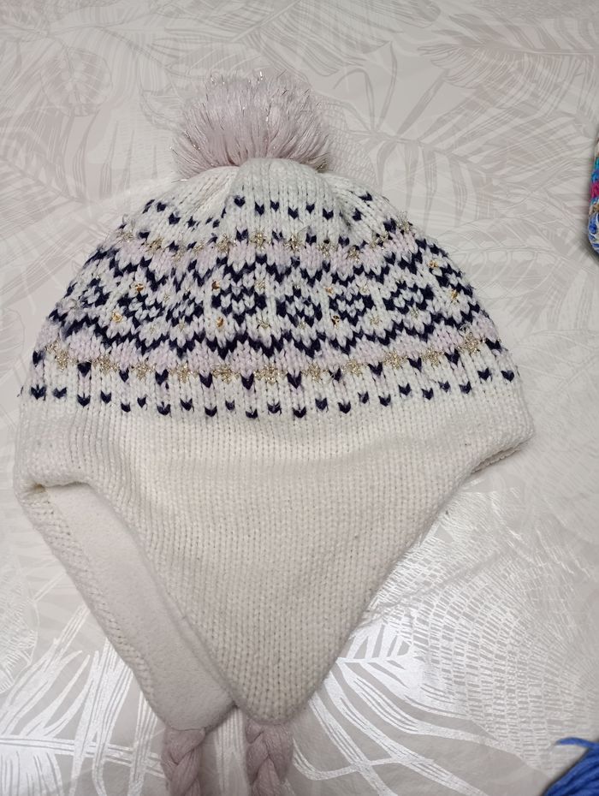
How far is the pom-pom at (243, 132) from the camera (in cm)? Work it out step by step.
Endpoints: (174, 143), (328, 135)
True span ≈ 8.2 cm
Span in the image = √((328 − 174)² + (143 − 135)²) = 154 px
Focal length ≈ 640 px
Distance from the camera = focal length × true span / span in the image = 640 × 8.2 / 154 = 34.1 cm
